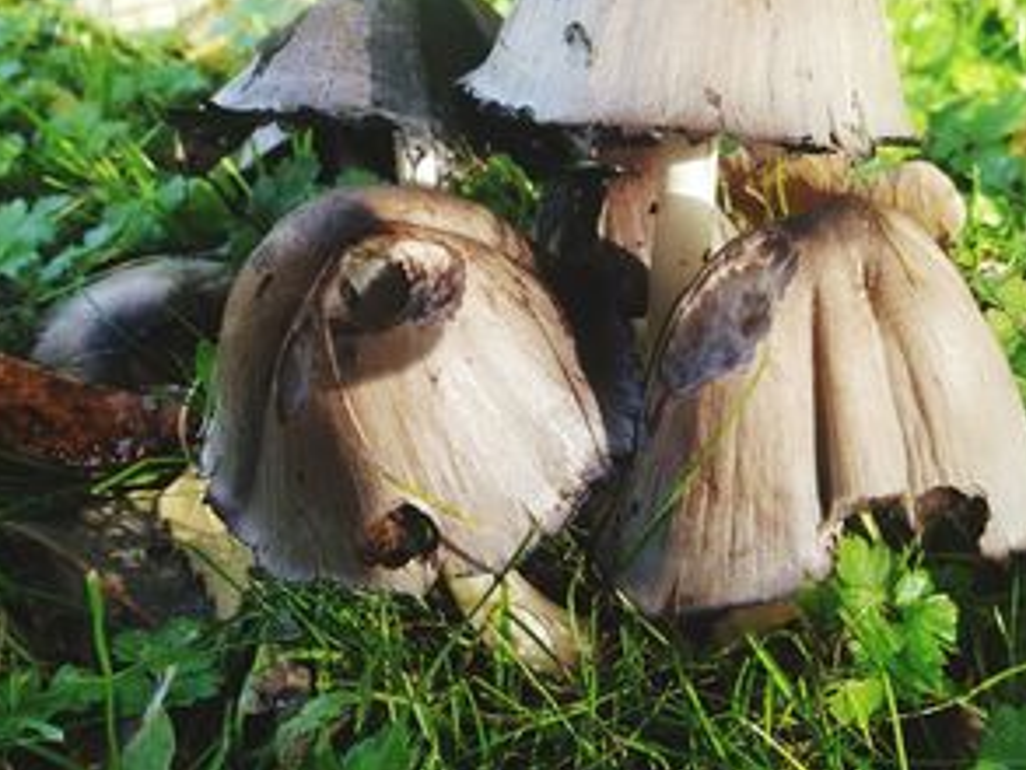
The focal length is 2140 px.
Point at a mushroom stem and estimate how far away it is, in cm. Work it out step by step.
Location: (681, 225)
Edges: (656, 337), (695, 145)
Apparent size = √((695 − 656)² + (337 − 145)²) = 196 px
Actual size ≈ 3.1 cm
Depth = focal length × actual size ÷ apparent size = 2140 × 3.1 ÷ 196 = 33.8 cm
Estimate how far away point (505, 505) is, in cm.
28.8
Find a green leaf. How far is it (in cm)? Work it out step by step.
Location: (894, 617)
Edges: (845, 537), (936, 694)
Apparent size = √((936 − 845)² + (694 − 537)²) = 181 px
Actual size ≈ 2.5 cm
Depth = focal length × actual size ÷ apparent size = 2140 × 2.5 ÷ 181 = 29.6 cm
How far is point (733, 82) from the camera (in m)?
0.292
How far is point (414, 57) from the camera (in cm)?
34.5
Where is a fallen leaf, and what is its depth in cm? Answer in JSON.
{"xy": [43, 411], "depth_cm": 34.3}
